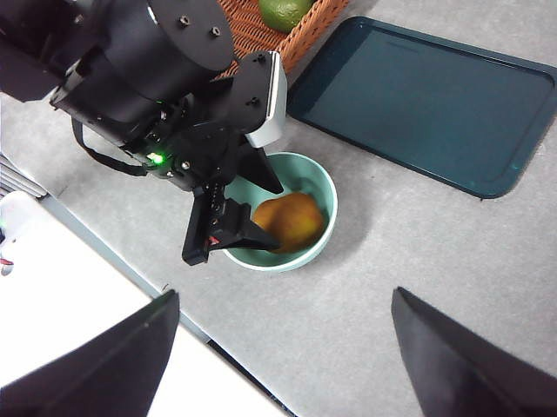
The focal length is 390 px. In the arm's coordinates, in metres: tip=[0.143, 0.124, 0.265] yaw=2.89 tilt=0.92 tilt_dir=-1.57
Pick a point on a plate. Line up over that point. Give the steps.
Plate: at (421, 103)
Going straight down, the gripper lands at: (375, 379)
Gap right in the image ≈ 0.079 m
Gap up in the image ≈ 0.271 m
Image right, in the arm's axes = (cos(yaw), sin(yaw)) = (cos(2.89), sin(2.89)) = (-0.969, 0.249)
Image up, in the arm's axes = (-sin(yaw), cos(yaw)) = (-0.249, -0.969)
Move = gap right · image right + gap up · image up = 0.079 · (-0.969, 0.249) + 0.271 · (-0.249, -0.969) = (-0.144, -0.243) m
New position = tip + move = (0.143, 0.124) + (-0.144, -0.243) = (-0.001, -0.119) m
Length of the move = √((-0.144)² + (-0.243)²) = 0.282 m
Lined up already (within 0.02 m)? 0.282 ≥ 0.02, so no
